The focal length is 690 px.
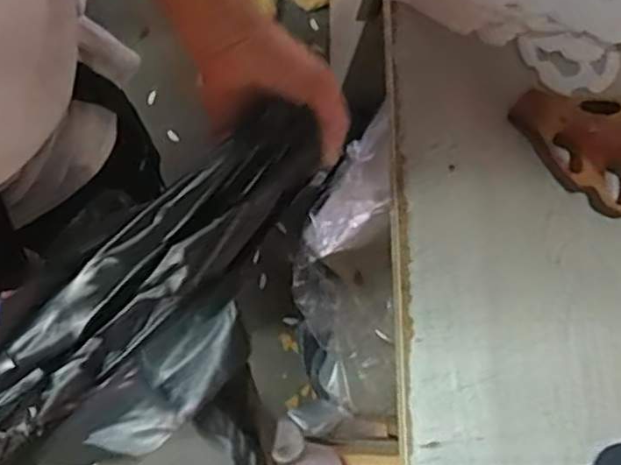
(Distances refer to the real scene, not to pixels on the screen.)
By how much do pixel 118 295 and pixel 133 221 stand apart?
5.0 cm

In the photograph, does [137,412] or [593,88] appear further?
[593,88]

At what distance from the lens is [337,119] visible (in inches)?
19.09

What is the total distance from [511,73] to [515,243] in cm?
16.5

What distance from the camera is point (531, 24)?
668 millimetres

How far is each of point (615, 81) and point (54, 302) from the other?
57.6cm

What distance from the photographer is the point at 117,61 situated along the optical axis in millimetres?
581

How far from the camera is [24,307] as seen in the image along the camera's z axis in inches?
17.01

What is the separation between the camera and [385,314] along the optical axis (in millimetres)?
1042

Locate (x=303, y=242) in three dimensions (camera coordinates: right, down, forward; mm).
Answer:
(-17, 14, 1088)

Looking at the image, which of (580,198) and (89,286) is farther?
(580,198)

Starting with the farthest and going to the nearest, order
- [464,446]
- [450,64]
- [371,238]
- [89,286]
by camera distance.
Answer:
1. [371,238]
2. [450,64]
3. [464,446]
4. [89,286]

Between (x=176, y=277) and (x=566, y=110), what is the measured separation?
41.6 centimetres

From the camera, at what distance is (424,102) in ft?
2.250

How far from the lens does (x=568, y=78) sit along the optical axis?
698mm

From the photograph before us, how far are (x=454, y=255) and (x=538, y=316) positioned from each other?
0.287 ft

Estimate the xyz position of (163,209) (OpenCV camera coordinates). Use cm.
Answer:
(-9.9, -1.5, 44.8)

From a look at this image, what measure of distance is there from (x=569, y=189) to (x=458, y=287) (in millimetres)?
135

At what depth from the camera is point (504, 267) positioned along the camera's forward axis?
661 millimetres

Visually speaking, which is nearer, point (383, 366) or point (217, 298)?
point (217, 298)

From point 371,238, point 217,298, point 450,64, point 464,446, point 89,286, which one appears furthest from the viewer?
point 371,238

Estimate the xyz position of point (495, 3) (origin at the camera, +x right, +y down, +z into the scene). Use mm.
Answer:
(166, -212, 659)

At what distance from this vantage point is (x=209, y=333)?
0.456 meters
